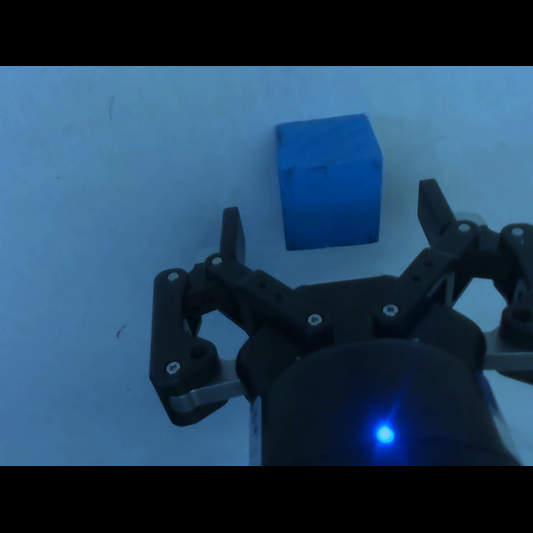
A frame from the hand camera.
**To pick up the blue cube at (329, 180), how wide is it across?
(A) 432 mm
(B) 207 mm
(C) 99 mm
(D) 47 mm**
(D) 47 mm

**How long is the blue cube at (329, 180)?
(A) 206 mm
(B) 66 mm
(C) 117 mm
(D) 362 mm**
(B) 66 mm

